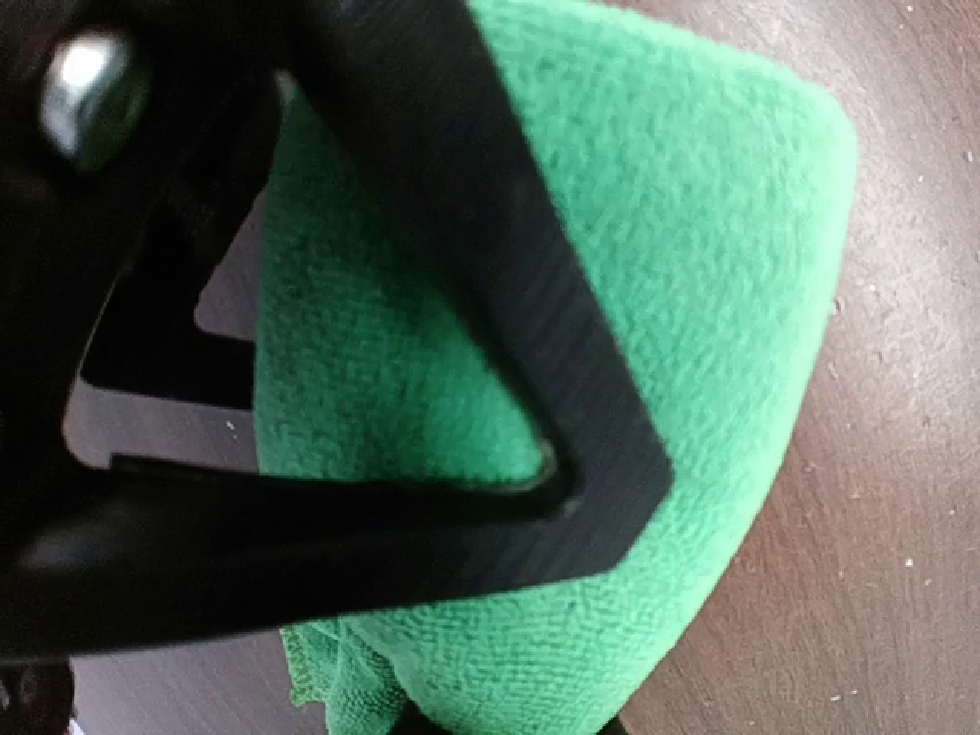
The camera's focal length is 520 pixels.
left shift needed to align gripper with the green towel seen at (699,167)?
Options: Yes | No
No
